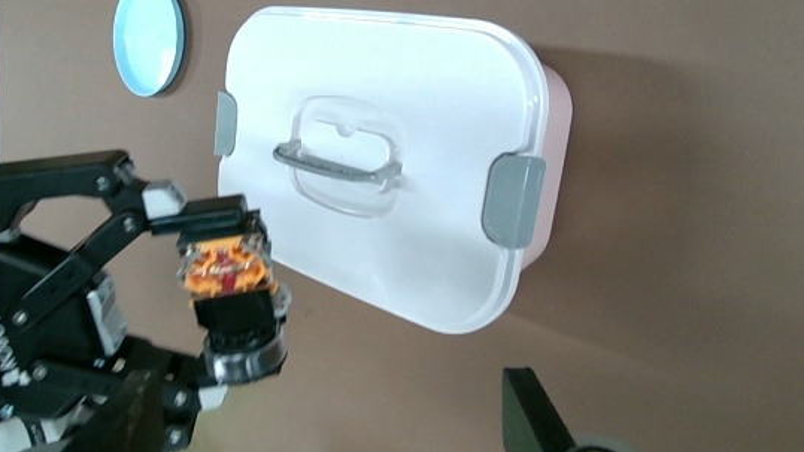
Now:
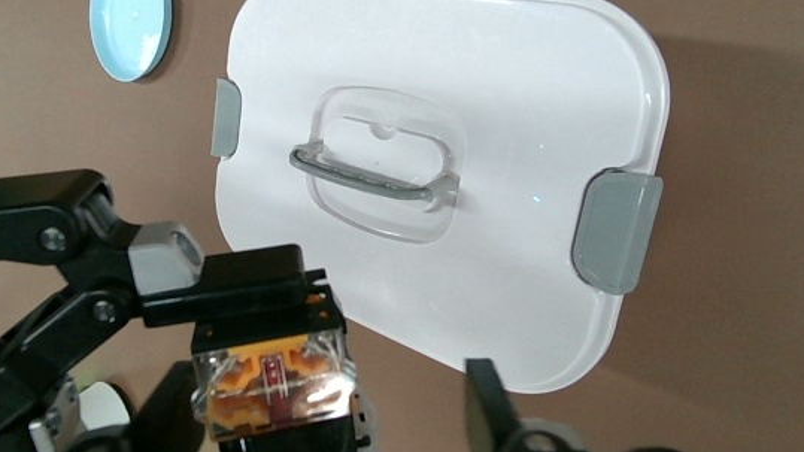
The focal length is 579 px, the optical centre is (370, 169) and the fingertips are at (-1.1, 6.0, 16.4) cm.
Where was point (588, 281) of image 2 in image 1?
[493, 240]
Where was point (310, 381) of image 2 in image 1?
[244, 265]
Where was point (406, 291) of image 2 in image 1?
[365, 257]
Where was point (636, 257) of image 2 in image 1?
[527, 220]
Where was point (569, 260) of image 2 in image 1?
[479, 225]
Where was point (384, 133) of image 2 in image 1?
[346, 132]
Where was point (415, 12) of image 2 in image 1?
[365, 37]
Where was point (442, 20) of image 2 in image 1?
[384, 42]
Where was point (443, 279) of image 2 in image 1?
[391, 246]
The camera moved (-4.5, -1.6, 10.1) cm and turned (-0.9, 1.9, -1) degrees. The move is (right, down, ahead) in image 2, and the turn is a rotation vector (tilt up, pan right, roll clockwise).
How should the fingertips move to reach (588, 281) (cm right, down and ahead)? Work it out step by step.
In image 1: (493, 240)
Lens distortion: small
With the camera's turn undone = (493, 240) rotated by (0.9, -1.9, 1) degrees = (472, 232)
Parallax in x = 472 - 588 = -116 px
Pixels from centre = 472 - 370 = 102 px
Depth = (focal length * move right - pixels from centre * move ahead) / parallax = (579 * (-4.5) - 102 * 10.1) / (-116) = (-2605.5 - 1030.2) / (-116) = -3635.7 / (-116) = 31.3 cm
Right of the camera = (x - centre x) * depth / focal length = (588 - 370) * 31.3 / 579 = 11.8 cm
Down from the camera = (y - centre y) * depth / focal length = (281 - 169) * 31.3 / 579 = 6.1 cm
Offset = (right, down, depth) - fingertips = (11.8, 6.1, 31.3) - (-1.1, 6.0, 16.4) = (12.9, 0.1, 14.9) cm
Between the fingers? no
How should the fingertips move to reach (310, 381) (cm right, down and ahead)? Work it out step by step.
In image 1: (244, 265)
Lens distortion: small
With the camera's turn undone = (244, 265) rotated by (0.9, -1.9, 1) degrees = (222, 254)
Parallax in y = 254 - 381 = -127 px
Pixels from centre = 254 - 169 = 85 px
Depth = (focal length * move down - pixels from centre * move ahead) / parallax = (579 * (-1.6) - 85 * 10.1) / (-127) = (-926.4 - 858.5) / (-127) = -1784.9 / (-127) = 14.1 cm
Right of the camera = (x - centre x) * depth / focal length = (310 - 370) * 14.1 / 579 = -1.5 cm
Down from the camera = (y - centre y) * depth / focal length = (381 - 169) * 14.1 / 579 = 5.2 cm
Offset = (right, down, depth) - fingertips = (-1.5, 5.2, 14.1) - (-1.1, 6.0, 16.4) = (-0.4, -0.8, -2.3) cm
Between the fingers? maybe
